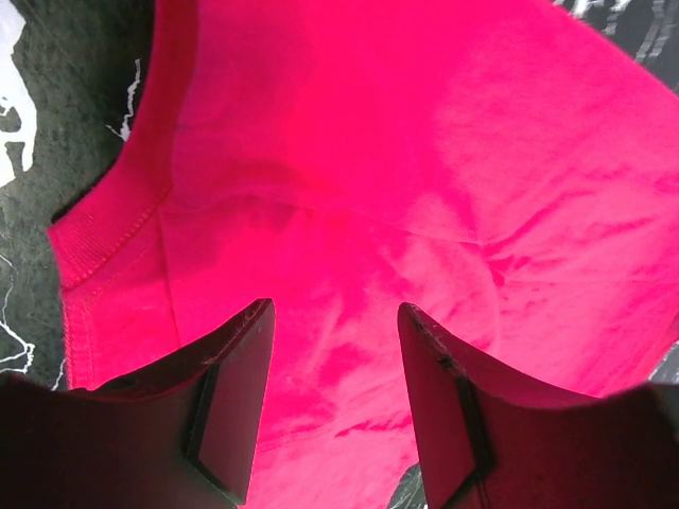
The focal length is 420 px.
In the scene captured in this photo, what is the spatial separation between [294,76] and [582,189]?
7.94 inches

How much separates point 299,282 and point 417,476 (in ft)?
0.84

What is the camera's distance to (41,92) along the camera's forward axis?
0.12 metres

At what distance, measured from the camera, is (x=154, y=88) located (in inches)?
5.04

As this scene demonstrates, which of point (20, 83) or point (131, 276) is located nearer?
point (20, 83)

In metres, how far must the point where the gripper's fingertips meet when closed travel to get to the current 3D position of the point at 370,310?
0.07

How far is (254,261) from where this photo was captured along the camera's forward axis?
174 mm

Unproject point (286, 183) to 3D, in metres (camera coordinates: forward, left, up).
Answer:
(0.164, 0.021, 0.029)

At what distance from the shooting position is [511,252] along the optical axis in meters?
0.25

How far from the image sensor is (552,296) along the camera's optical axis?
31.3 cm

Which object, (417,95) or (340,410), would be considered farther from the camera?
(340,410)

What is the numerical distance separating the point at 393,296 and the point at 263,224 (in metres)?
0.08

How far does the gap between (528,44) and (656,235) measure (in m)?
0.25

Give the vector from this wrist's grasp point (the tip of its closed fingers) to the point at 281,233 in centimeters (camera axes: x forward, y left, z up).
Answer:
(2.6, 2.3, 3.0)

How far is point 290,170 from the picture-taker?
6.42 inches

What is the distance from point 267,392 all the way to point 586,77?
236 mm

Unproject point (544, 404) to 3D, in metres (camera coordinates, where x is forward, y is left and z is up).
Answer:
(0.062, -0.031, -0.022)

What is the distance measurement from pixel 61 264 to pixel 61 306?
22mm

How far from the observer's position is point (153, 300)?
0.521ft

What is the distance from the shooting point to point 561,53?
20.3cm

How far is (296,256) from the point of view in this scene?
184mm

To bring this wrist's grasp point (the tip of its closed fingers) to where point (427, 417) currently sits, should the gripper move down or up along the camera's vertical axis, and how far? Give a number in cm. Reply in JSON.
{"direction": "down", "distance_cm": 2.2}

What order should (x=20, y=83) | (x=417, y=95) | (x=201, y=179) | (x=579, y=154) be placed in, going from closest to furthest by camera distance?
(x=20, y=83) → (x=201, y=179) → (x=417, y=95) → (x=579, y=154)

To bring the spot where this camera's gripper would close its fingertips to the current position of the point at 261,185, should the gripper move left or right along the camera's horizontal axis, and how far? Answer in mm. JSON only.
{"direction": "left", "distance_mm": 29}

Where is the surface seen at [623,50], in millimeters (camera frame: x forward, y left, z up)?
(223, -154, 113)

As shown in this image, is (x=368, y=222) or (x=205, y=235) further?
(x=368, y=222)

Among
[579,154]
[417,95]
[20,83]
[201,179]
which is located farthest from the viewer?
[579,154]
